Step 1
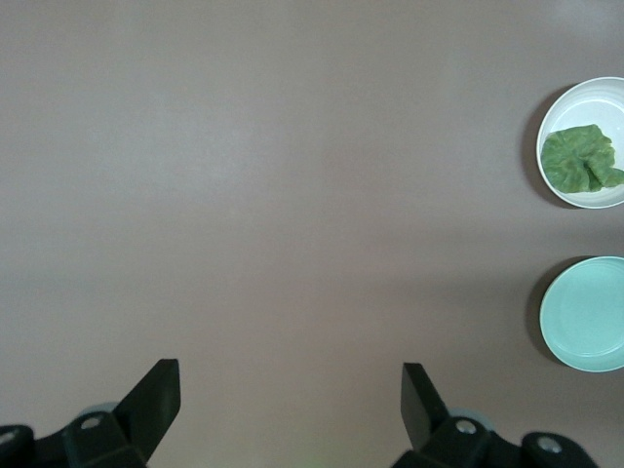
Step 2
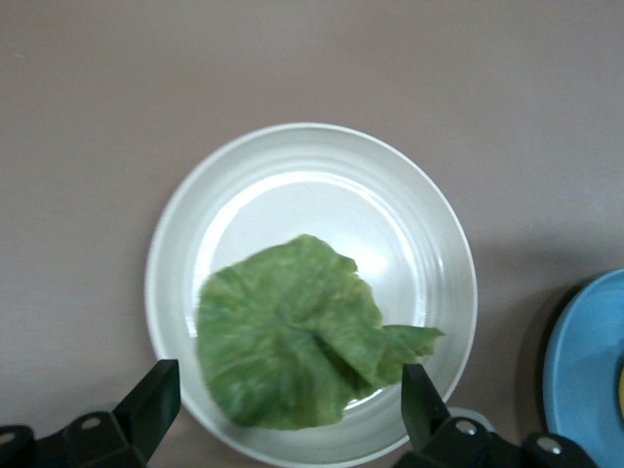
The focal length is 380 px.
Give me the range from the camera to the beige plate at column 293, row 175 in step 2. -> around 0.244 metres
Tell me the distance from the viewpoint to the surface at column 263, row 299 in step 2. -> around 0.219 metres
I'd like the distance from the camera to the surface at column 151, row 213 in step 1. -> around 0.636 metres
